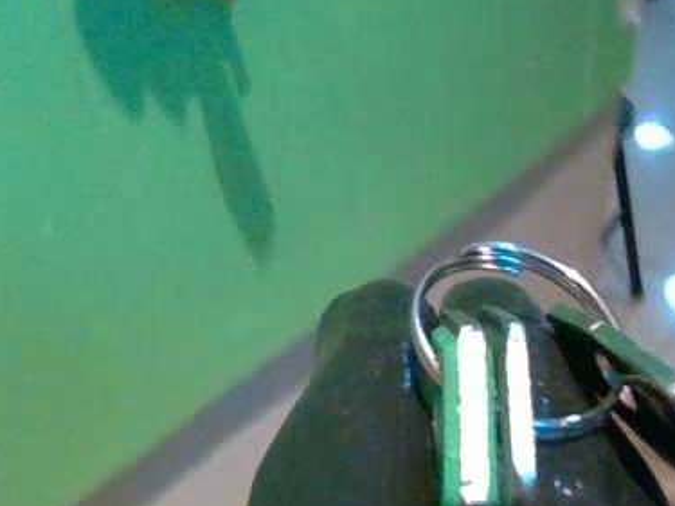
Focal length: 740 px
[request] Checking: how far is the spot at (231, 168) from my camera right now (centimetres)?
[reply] 29.1 centimetres.
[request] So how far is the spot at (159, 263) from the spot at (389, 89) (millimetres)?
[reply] 137 millimetres.
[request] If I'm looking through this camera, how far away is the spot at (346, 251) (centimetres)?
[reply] 36.4 centimetres.
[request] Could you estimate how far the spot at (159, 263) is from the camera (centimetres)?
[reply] 28.2 centimetres.
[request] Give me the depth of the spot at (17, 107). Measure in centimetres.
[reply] 22.2 centimetres.
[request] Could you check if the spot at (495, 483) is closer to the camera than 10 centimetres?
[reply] Yep.
